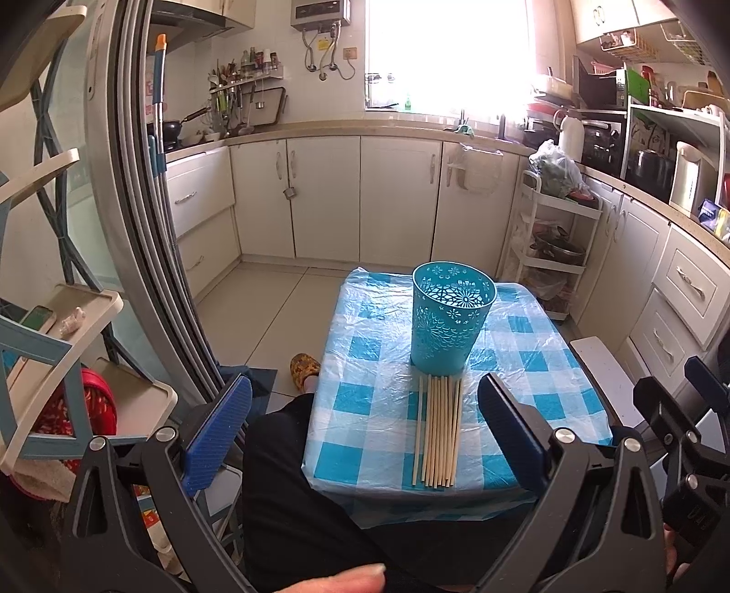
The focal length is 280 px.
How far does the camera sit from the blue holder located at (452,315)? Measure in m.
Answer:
0.37m
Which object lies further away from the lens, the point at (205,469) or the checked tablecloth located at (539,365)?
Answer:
the checked tablecloth located at (539,365)
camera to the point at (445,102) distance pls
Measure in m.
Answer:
1.40m
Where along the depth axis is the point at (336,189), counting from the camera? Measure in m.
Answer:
1.29m
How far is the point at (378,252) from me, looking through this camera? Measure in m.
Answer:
1.44m
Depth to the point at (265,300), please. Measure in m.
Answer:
1.34m
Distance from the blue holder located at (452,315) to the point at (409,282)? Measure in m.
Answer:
0.33m
